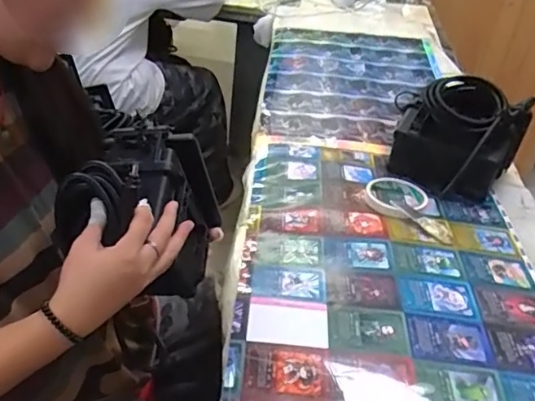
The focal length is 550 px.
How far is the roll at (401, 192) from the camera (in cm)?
83.6
